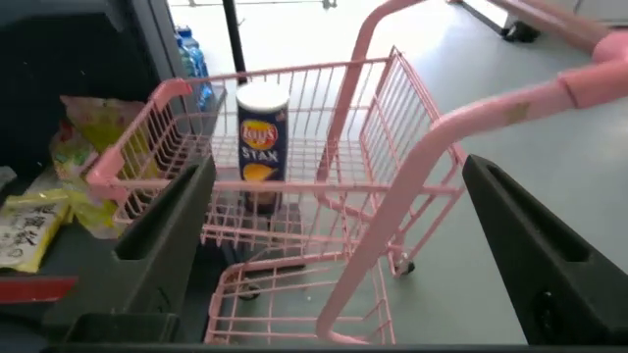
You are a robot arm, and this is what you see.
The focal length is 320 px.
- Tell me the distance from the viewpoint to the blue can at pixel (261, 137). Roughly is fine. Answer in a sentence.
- It's roughly 417 mm from the lens.
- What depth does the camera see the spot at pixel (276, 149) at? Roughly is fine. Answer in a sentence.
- That's 433 mm.
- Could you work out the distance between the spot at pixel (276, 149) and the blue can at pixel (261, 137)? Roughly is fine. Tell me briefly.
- Approximately 27 mm.
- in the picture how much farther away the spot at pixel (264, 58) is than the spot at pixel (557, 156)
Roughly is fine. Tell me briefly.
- 918 mm, approximately.
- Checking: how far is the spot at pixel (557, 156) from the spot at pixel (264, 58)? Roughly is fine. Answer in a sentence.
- My estimate is 1942 mm.
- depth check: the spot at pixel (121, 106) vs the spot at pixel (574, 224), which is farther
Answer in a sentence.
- My answer is the spot at pixel (574, 224).
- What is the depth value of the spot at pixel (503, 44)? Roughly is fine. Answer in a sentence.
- That's 2469 mm.
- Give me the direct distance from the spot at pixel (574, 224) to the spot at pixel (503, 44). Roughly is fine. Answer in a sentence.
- The distance is about 1784 mm.
